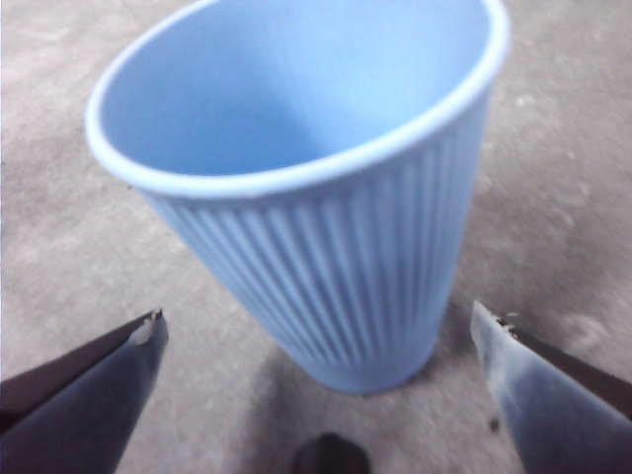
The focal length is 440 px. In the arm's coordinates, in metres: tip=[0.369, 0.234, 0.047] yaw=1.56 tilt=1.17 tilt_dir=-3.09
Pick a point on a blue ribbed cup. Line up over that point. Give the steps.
Blue ribbed cup: at (301, 138)
Spot straight below the gripper: (336, 373)
Gap right in the image ≈ -0.002 m
Gap up in the image ≈ 0.047 m
Image right, in the arm's axes = (cos(yaw), sin(yaw)) = (cos(1.56), sin(1.56)) = (0.011, 1.000)
Image up, in the arm's axes = (-sin(yaw), cos(yaw)) = (-1.000, 0.011)
Move = gap right × image right + gap up × image up = -0.002 × (0.011, 1.000) + 0.047 × (-1.000, 0.011) = (-0.047, -0.001) m
New position = tip + move = (0.369, 0.234) + (-0.047, -0.001) = (0.322, 0.233) m
Length of the move = √((-0.047)² + (-0.001)²) = 0.047 m
Already lined up (within 0.02 m)? 0.047 ≥ 0.02, so no
